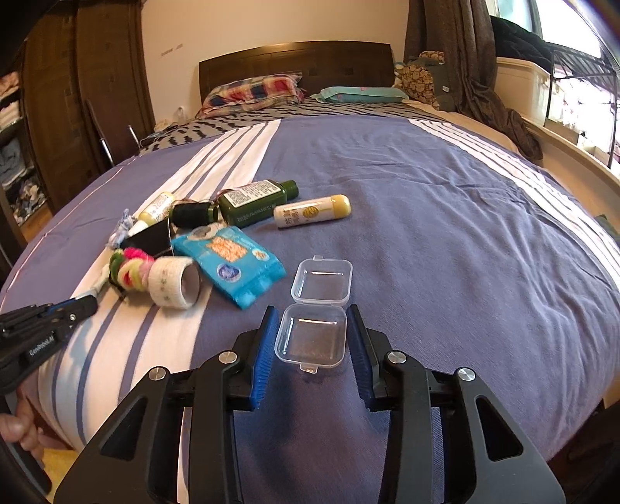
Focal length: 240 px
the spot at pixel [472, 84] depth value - 797 mm
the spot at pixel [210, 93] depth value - 1212 mm
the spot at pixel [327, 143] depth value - 424 mm
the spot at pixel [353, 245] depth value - 179 mm
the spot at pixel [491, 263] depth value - 149 mm
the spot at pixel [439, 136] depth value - 535 mm
